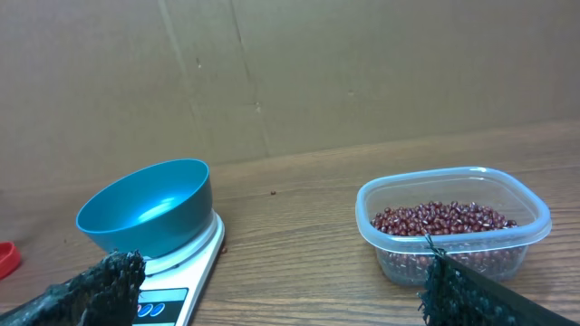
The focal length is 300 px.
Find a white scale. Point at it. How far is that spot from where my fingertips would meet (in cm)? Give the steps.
Where the fingertips would meet: at (287, 269), depth ≈ 9.5 cm
White scale: at (178, 271), depth ≈ 34.9 cm
Forward = object depth - fingertip depth = 34.9 - 9.5 = 25.4 cm
Right of the fingertips ≈ -13.0 cm
Down from the fingertips ≈ 9.6 cm
Straight-line distance = sqrt(forward^2 + right^2 + down^2) = sqrt(25.4^2 + (-13.0)^2 + 9.6^2) = 30.1 cm
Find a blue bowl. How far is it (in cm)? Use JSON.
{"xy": [156, 200], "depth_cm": 45.4}
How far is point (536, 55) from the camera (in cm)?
49.6
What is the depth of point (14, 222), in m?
0.63
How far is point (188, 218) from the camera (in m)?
0.35
